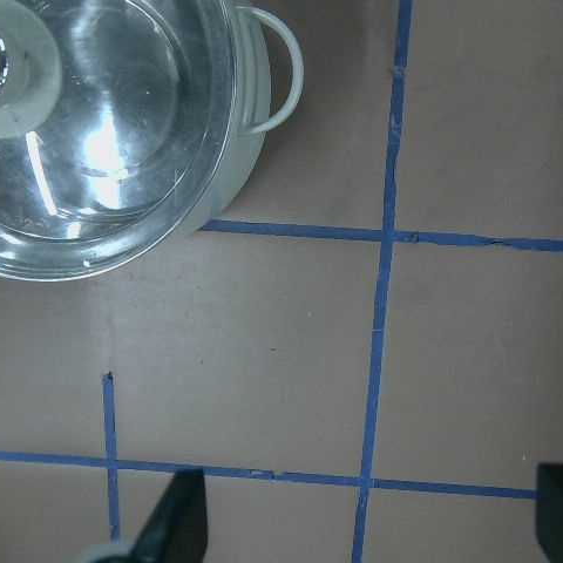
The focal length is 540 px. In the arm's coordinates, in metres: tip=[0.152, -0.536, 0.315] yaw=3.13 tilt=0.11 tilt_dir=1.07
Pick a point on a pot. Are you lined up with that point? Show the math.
Pot: pixel (109, 123)
Where the gripper would land: (360, 282)
Offset right in the image: about -0.181 m
Offset up in the image: about 0.129 m
Image right, in the arm's axes = (cos(yaw), sin(yaw)) = (cos(3.13), sin(3.13)) = (-1.000, 0.012)
Image up, in the arm's axes = (-sin(yaw), cos(yaw)) = (-0.012, -1.000)
Move = offset right * image right + offset up * image up = -0.181 * (-1.000, 0.012) + 0.129 * (-0.012, -1.000) = (0.179, -0.131) m
Goal = tip + move = (0.152, -0.536) + (0.179, -0.131) = (0.331, -0.667) m
Distance to move = sqrt(0.179^2 + (-0.131)^2) = 0.222 m
Lined up (within 0.02 m)? 0.222 >= 0.02, so no
